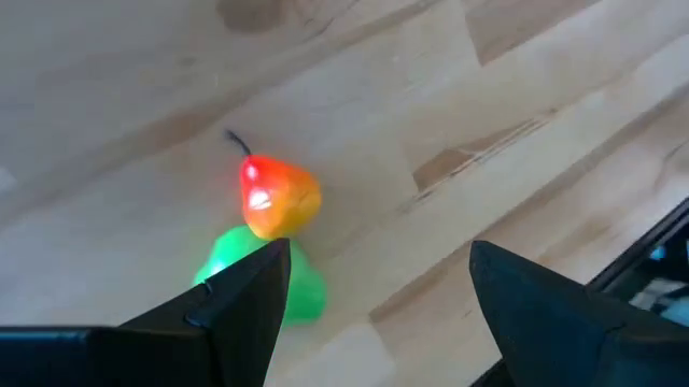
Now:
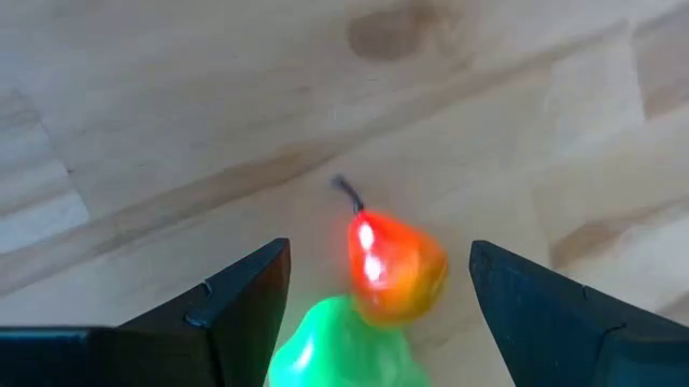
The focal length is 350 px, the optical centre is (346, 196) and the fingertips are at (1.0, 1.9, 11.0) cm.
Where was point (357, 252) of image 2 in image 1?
[246, 186]
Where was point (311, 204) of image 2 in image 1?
[208, 154]
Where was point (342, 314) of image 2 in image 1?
[246, 239]
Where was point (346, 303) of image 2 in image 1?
[246, 230]
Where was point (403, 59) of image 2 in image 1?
[269, 30]
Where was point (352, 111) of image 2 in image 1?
[232, 76]
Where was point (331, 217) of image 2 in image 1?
[226, 163]
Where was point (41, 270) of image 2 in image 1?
out of view
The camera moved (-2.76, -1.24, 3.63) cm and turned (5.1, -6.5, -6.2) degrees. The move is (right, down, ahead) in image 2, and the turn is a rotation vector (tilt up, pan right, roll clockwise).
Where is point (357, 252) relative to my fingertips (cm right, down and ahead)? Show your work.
In image 1: (246, 186)
Lens distortion: small
With the camera's turn undone = (246, 186) rotated by (-5.1, 6.5, 6.2) degrees = (288, 209)
Disparity in x = 288 - 357 = -69 px
Pixels from centre = 288 - 346 = -58 px
Depth = (focal length * move right - pixels from centre * move ahead) / disparity = (350 * (-2.76) - (-58) * 3.63) / (-69) = (-966 - (-210.54)) / (-69) = -755.46 / (-69) = 10.9 cm
Right of the camera = (x - centre x) * depth / focal length = (357 - 346) * 10.9 / 350 = 0.3 cm
Down from the camera = (y - centre y) * depth / focal length = (252 - 196) * 10.9 / 350 = 1.7 cm
Offset = (right, down, depth) - fingertips = (0.3, 1.7, 10.9) - (1.0, 1.9, 11.0) = (-0.7, -0.2, -0.1) cm
Between the fingers? yes
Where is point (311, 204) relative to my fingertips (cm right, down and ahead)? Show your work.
In image 1: (208, 154)
Lens distortion: small
With the camera's turn undone = (208, 154) rotated by (-5.1, 6.5, 6.2) degrees = (256, 174)
Disparity in x = 256 - 311 = -55 px
Pixels from centre = 256 - 346 = -90 px
Depth = (focal length * move right - pixels from centre * move ahead) / disparity = (350 * (-2.76) - (-90) * 3.63) / (-55) = (-966 - (-326.7)) / (-55) = -639.3 / (-55) = 11.6 cm
Right of the camera = (x - centre x) * depth / focal length = (311 - 346) * 11.6 / 350 = -1.2 cm
Down from the camera = (y - centre y) * depth / focal length = (204 - 196) * 11.6 / 350 = 0.3 cm
Offset = (right, down, depth) - fingertips = (-1.2, 0.3, 11.6) - (1.0, 1.9, 11.0) = (-2.2, -1.6, 0.6) cm
Between the fingers? maybe
